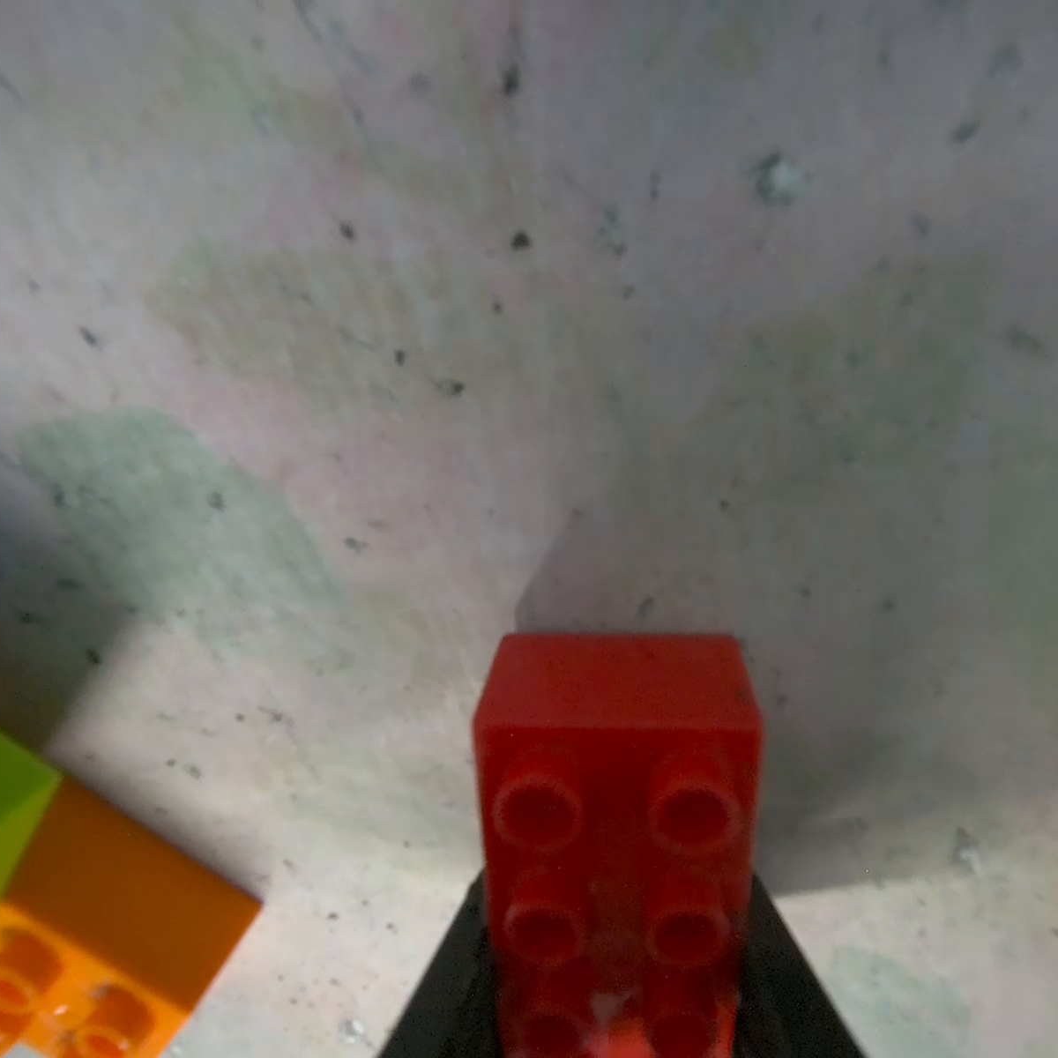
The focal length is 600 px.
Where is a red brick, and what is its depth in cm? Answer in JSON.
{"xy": [616, 824], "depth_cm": 6.8}
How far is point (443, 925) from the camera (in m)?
0.108
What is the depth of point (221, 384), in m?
0.077
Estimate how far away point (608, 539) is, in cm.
7.8
